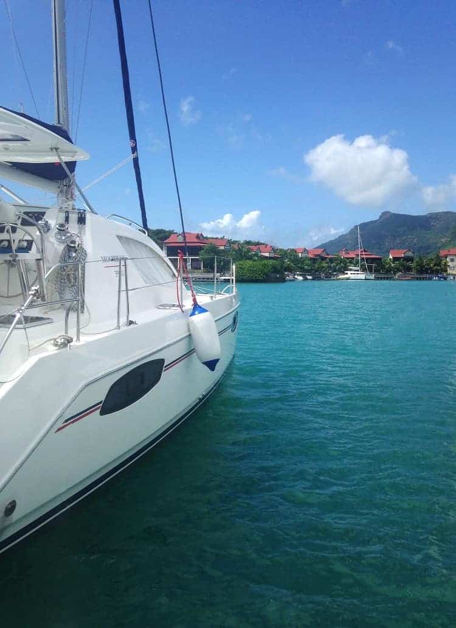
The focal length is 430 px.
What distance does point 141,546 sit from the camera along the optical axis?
3.80m

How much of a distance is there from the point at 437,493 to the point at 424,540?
34.2 inches

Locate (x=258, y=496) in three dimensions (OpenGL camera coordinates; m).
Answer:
(0.32, -1.93, -4.55)

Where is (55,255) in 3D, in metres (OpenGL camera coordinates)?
(-2.15, 0.72, -5.36)

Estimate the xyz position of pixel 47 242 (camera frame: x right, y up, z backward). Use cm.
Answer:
(-224, 89, -535)

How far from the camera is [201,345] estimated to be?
566cm

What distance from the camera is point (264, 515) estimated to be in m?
4.23

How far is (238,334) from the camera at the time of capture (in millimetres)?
14906

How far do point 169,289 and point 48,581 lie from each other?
470 cm

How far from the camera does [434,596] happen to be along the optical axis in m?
3.26

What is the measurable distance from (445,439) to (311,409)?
2.03m

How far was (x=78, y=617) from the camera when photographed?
3.01 metres

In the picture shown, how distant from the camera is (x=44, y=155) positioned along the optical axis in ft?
19.5

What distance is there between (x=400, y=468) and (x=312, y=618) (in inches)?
101

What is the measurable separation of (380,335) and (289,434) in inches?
382

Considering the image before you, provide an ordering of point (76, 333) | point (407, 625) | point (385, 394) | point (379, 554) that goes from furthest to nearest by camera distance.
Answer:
point (385, 394) > point (76, 333) > point (379, 554) > point (407, 625)

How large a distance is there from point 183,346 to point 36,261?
2.04 metres

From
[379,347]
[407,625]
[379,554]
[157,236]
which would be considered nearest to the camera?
[407,625]

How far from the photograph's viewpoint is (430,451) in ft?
18.3

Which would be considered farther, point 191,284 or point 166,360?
point 191,284

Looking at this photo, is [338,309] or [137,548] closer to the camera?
[137,548]

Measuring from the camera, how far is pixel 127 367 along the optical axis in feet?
14.6

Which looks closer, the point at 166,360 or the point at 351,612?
the point at 351,612
